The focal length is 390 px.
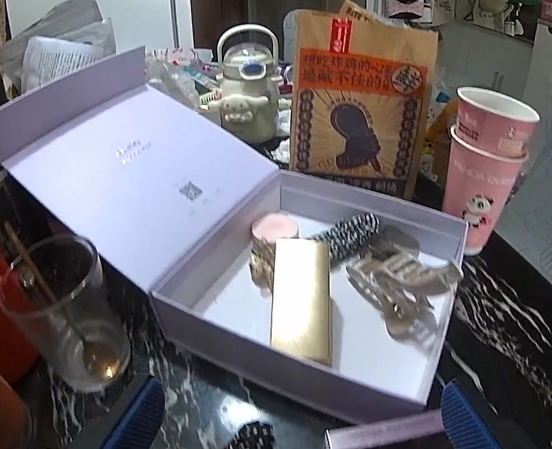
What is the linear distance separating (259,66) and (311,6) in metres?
2.444

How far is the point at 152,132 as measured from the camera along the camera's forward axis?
41.3 centimetres

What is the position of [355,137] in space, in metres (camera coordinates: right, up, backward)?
(0.089, 0.101, -0.424)

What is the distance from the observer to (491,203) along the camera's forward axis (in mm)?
356

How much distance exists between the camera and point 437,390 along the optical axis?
0.274 meters

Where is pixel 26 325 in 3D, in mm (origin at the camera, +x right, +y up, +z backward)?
(-173, -62, -216)

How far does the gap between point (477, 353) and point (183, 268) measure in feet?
0.906

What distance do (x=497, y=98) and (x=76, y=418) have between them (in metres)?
0.518

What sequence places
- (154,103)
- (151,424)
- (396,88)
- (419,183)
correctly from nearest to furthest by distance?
(151,424) → (396,88) → (154,103) → (419,183)

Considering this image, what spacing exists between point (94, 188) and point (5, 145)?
0.384 feet

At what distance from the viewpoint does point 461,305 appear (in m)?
0.348

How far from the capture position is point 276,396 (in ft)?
0.920

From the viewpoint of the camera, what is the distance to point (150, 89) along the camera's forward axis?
0.466m

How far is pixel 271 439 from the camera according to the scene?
25.0 centimetres

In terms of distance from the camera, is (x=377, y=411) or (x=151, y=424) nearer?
(x=151, y=424)

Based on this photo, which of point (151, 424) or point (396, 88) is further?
point (396, 88)

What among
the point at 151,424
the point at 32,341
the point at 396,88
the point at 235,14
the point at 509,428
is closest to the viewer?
the point at 509,428

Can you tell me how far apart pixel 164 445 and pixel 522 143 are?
41.4cm

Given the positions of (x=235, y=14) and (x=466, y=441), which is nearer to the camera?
(x=466, y=441)

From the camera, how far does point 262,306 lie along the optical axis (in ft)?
1.163

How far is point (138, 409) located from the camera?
0.298 feet

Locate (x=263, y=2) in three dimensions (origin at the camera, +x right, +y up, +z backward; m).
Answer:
(-0.153, 2.179, -3.294)

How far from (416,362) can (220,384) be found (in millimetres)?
167
